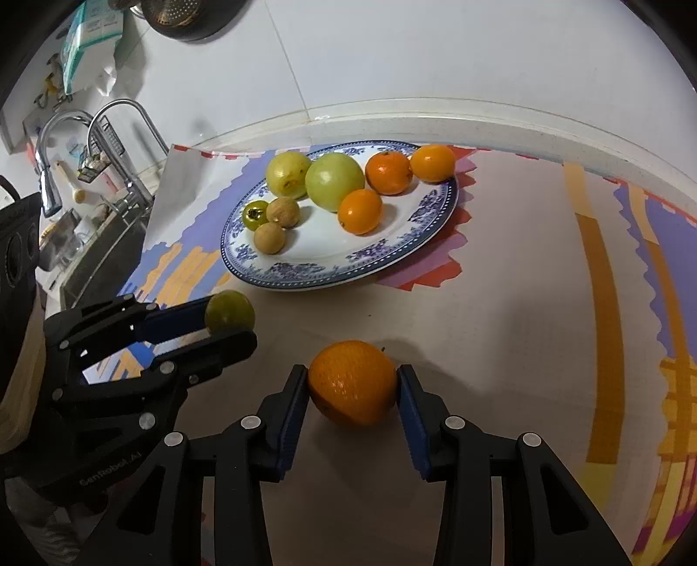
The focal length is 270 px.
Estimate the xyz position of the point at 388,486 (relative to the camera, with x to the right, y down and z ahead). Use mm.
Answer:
(16, 86, 101)

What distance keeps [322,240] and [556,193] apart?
21.7 cm

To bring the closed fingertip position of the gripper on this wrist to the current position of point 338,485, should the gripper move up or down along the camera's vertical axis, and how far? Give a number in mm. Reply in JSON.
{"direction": "down", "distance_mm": 52}

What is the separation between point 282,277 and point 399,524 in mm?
162

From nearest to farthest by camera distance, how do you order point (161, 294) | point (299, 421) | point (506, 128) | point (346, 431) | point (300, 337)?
point (299, 421) → point (346, 431) → point (300, 337) → point (506, 128) → point (161, 294)

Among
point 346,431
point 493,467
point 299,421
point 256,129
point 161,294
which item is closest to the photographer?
point 493,467

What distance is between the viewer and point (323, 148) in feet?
0.99

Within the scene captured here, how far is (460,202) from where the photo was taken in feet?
0.64

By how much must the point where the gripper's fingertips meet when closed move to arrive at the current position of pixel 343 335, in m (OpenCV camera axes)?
(-0.006, -0.016, 0.024)

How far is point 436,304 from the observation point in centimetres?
15.0

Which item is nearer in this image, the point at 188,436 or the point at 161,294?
the point at 188,436

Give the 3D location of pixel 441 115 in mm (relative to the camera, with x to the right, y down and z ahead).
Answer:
(94, -194, 222)

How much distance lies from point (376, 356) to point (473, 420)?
5.9 centimetres

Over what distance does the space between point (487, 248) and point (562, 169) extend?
155 millimetres

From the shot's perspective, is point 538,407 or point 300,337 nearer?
point 538,407

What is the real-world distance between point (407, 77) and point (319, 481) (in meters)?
0.35

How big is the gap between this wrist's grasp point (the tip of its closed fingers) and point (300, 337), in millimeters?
47

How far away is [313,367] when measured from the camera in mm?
112

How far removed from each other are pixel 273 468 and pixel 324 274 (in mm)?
123

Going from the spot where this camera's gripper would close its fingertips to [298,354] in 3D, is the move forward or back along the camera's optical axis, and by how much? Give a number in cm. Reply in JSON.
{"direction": "forward", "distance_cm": 2.4}

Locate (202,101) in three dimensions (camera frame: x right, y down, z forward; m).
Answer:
(-0.251, -0.332, 0.305)

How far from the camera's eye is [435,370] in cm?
12.9

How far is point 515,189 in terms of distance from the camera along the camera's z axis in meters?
0.19

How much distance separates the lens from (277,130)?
315 mm

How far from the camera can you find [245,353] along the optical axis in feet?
0.41

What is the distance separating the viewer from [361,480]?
0.10 m

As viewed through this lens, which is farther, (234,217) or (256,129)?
(256,129)
